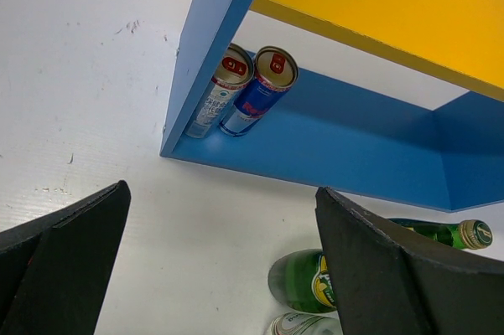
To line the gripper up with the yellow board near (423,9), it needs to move 0.14 m right.
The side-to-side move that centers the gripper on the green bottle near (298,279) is 0.07 m right.
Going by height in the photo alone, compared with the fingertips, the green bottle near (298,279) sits lower.
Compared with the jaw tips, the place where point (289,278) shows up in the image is lower.
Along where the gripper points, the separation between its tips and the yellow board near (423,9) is 0.16 m.
